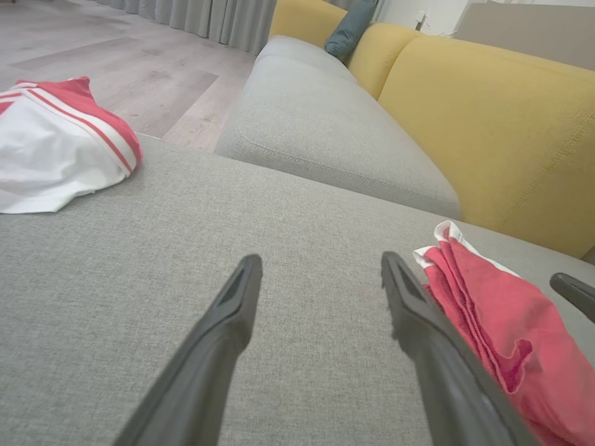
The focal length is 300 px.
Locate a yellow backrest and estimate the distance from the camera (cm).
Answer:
[512, 124], 65.6 cm

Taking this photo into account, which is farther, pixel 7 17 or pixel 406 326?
pixel 7 17

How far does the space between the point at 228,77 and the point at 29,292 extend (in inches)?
95.03

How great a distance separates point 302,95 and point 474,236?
2.069ft

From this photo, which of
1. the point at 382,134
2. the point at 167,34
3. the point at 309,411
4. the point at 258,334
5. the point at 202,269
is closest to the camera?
the point at 309,411

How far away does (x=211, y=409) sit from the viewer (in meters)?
0.061

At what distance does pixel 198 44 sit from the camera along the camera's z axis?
288.7 centimetres

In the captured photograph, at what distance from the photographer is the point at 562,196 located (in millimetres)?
581

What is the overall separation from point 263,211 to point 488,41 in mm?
1562

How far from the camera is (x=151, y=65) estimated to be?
194.1 cm

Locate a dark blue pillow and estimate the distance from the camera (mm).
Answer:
[350, 27], 2154 mm

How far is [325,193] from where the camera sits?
1.342ft

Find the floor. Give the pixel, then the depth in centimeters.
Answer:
(47, 56), 154.4 centimeters

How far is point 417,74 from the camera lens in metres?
1.187

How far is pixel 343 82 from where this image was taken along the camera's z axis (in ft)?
4.478

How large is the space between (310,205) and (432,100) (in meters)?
0.903

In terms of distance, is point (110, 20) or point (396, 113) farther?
point (110, 20)

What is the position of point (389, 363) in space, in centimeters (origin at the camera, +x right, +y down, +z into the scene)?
(6.5, 10.0, 20.6)

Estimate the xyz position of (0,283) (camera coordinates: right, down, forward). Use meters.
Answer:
(-0.177, 0.036, 0.183)

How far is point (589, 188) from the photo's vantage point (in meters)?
0.565
